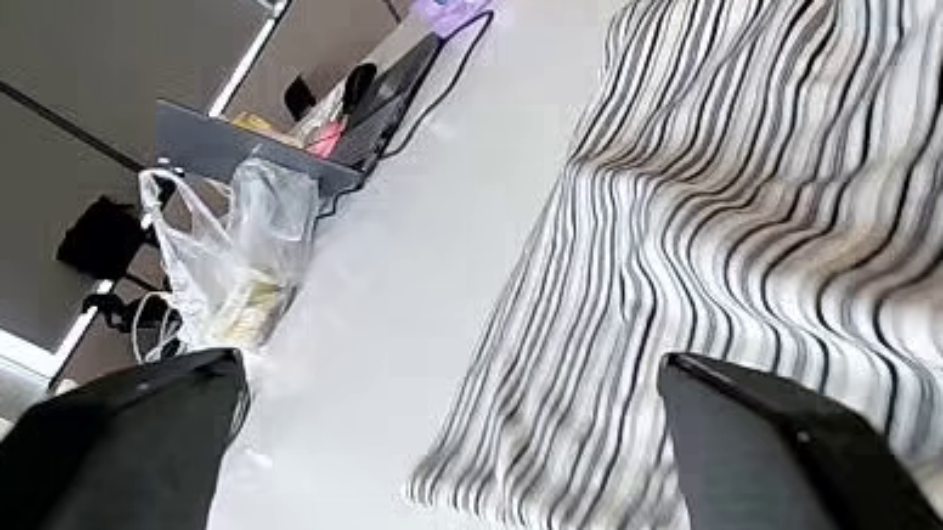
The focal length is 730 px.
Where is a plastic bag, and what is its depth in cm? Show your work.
Position in the image: (236, 268)
Edge pixels: (165, 263), (310, 247)
Size in the image = √((310 − 165)² + (263 − 247)²) = 146 px
True size ≈ 17.5 cm
Depth = focal length × true size ÷ size in the image = 730 × 17.5 ÷ 146 = 87.5 cm
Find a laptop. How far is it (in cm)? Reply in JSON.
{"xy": [200, 142], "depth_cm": 93.9}
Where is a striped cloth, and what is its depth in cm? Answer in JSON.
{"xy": [907, 159], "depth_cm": 22.0}
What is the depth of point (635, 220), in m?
0.314
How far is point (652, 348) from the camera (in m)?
0.269
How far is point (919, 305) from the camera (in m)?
0.177
